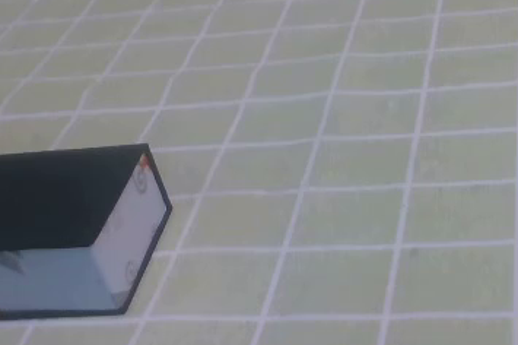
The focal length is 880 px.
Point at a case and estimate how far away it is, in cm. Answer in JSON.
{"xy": [35, 233], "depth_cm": 34.9}
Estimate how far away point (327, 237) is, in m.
0.379
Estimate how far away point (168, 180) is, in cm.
43.4
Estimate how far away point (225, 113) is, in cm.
47.4
